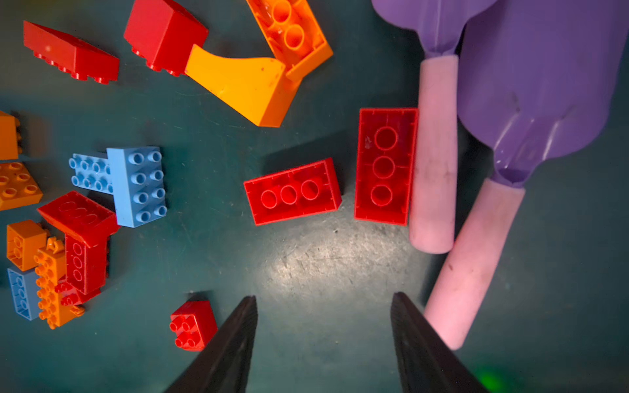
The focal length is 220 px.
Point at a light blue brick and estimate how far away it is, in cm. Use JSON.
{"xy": [92, 174], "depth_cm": 21.0}
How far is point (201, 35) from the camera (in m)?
0.171
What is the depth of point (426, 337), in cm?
6.9
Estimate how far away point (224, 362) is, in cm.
6.5
